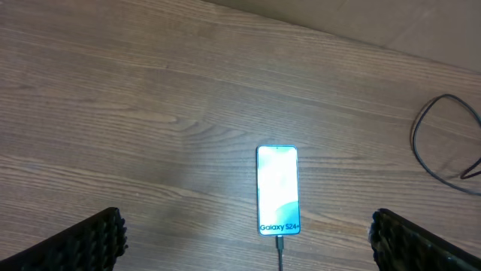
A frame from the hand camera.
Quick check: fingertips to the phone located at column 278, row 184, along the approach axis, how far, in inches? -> Estimated 11.3 inches.
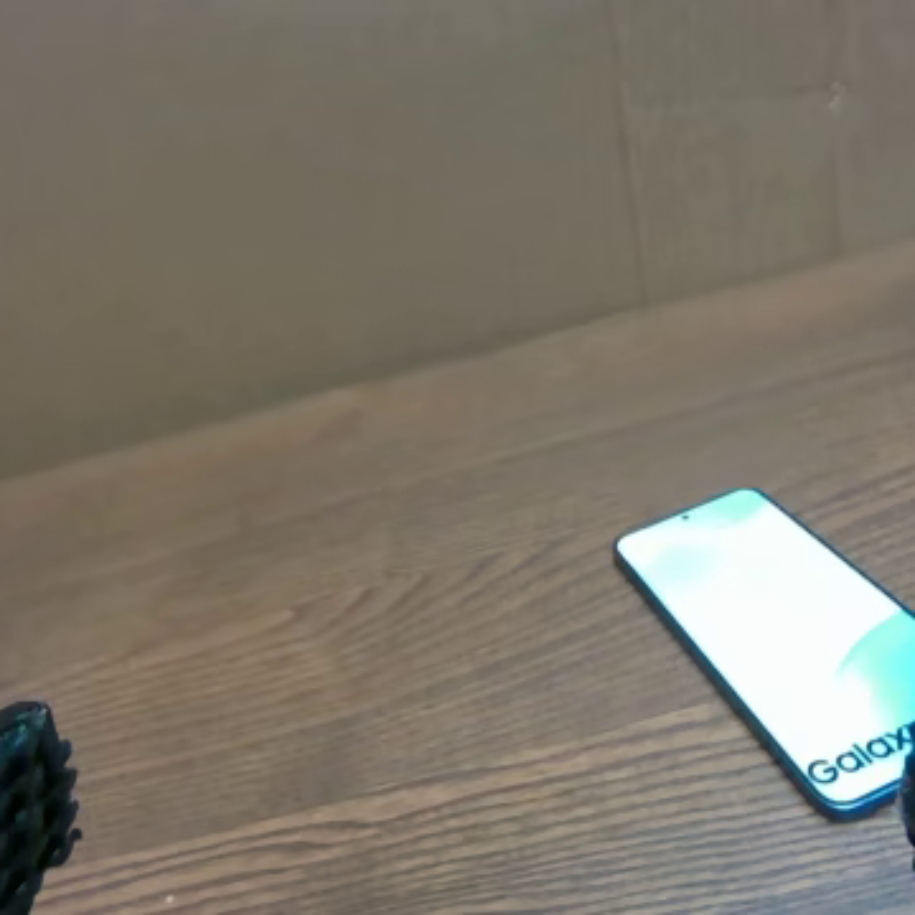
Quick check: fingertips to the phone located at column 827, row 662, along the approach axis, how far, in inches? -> Estimated 6.3 inches.
